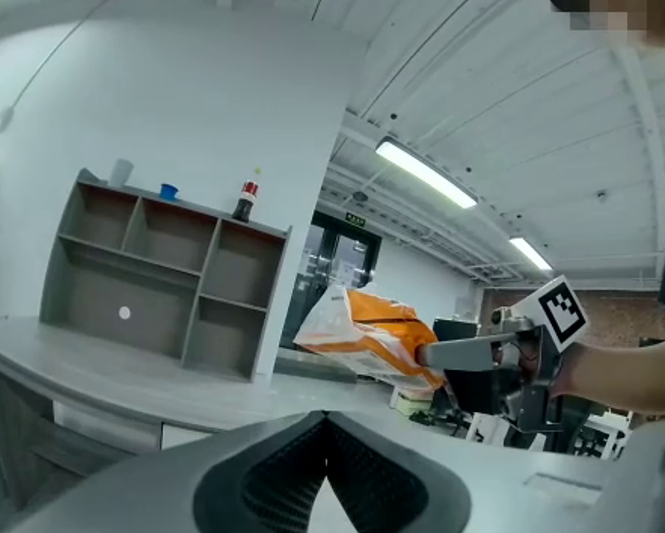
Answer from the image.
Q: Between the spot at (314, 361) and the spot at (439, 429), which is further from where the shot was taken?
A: spot at (314, 361)
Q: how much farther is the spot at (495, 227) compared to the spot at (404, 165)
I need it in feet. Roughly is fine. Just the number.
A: 3
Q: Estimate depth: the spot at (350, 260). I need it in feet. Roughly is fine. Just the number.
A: 13
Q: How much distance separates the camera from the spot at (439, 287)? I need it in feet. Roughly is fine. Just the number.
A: 15
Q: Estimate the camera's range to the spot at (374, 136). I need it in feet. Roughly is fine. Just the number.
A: 7
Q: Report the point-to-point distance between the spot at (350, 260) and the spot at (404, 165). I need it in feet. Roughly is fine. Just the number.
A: 7
